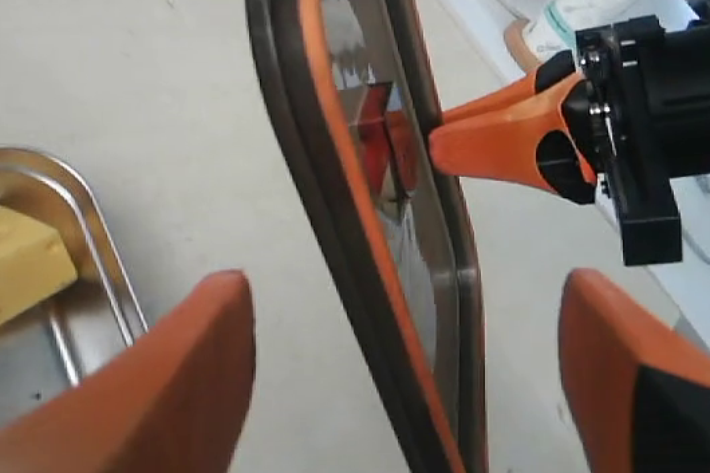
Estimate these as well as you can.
Input: Looking at this frame, should the TCP go left to align with the cheese located at (x=22, y=261)? Reply YES or NO.
Output: YES.
Input: Would the hand remain short of the cheese located at (x=22, y=261) following a 10 centimetres forward move along its axis? Reply YES or NO.
Output: YES.
